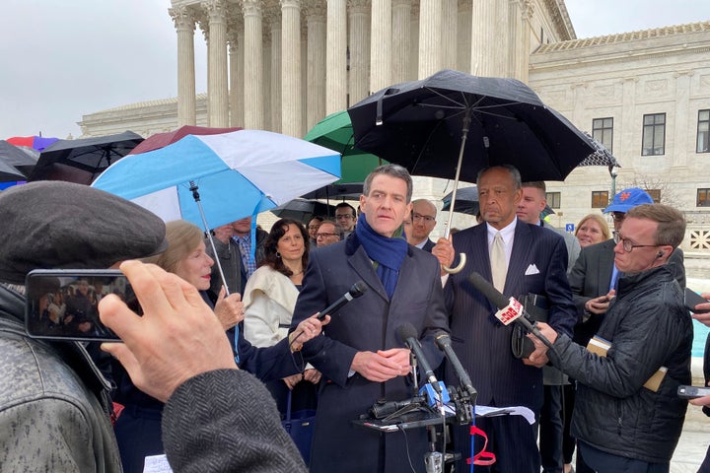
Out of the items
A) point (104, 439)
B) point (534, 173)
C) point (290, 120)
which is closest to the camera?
point (104, 439)

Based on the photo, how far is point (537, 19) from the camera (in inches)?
1345

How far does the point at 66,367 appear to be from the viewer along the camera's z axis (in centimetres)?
86

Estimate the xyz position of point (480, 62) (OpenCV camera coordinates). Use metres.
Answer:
(5.80, -8.02, 22.59)

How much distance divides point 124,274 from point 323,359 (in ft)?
6.66

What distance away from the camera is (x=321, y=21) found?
1254 inches

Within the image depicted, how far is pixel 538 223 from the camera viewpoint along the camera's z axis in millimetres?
5344

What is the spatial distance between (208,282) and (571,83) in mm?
33651

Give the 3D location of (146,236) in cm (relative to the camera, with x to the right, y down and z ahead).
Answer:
(-45, 0, 105)

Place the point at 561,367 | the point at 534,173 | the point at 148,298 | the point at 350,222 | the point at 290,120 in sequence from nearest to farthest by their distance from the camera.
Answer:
1. the point at 148,298
2. the point at 561,367
3. the point at 534,173
4. the point at 350,222
5. the point at 290,120

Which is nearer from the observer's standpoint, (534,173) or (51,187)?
(51,187)

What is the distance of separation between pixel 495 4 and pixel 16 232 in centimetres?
2633

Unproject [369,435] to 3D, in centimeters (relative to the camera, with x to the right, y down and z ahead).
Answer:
(8, 108, 265)

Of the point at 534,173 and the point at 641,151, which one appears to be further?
the point at 641,151

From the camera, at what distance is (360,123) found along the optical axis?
388 cm

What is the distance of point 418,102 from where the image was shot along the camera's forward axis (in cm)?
370

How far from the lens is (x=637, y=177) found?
30672 mm

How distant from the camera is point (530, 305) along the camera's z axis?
10.7ft

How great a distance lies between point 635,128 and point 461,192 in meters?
28.1

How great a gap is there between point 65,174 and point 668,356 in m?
7.01

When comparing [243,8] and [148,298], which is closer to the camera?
[148,298]

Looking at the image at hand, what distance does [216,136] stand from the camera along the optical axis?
12.0 ft

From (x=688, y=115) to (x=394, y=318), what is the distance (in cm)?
3413
